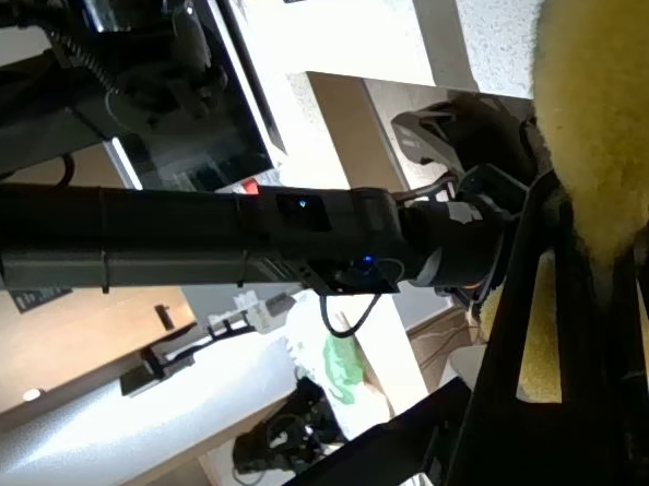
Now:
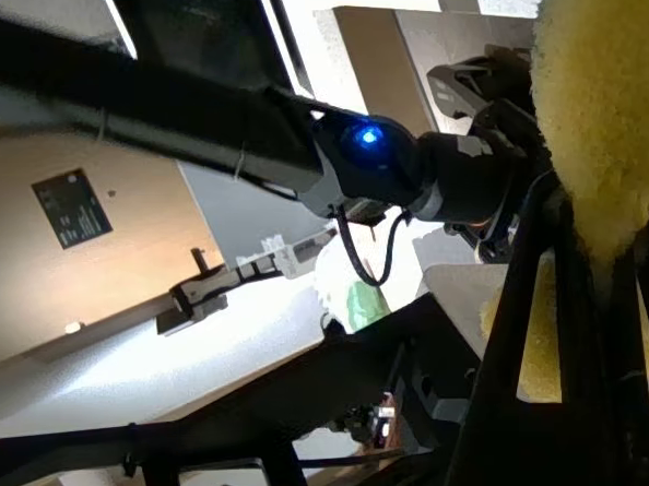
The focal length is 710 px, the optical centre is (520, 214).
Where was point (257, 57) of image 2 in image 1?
[229, 119]
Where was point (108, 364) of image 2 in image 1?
[72, 429]
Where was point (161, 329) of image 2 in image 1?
[125, 390]
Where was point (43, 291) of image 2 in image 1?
out of view
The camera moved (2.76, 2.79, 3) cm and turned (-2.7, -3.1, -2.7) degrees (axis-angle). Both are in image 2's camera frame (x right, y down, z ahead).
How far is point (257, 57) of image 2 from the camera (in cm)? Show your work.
In image 1: (229, 119)
Lens distortion: small
With the camera's turn undone = (229, 119) rotated by (2.7, 3.1, 2.7) degrees = (276, 74)
Shift in x = 276 - 257 = 19 px
Pixels from centre = 276 - 520 = -244 px
Depth = (focal length * move right - pixels from centre * move ahead) / shift = (710 * 2.76 - (-244) * 3) / 19 = (1959.6 - (-732)) / 19 = 2691.6 / 19 = 141.7 cm
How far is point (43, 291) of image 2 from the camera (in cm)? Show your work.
In image 1: out of view, so can't triangulate
Depth by eye ~ 305.8 cm
